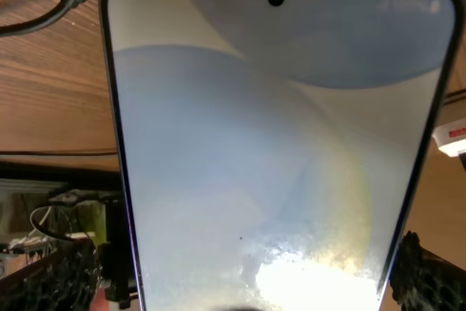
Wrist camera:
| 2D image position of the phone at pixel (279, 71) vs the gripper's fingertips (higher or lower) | higher |
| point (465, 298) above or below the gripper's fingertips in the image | below |
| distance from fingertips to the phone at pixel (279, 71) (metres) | 0.06 |
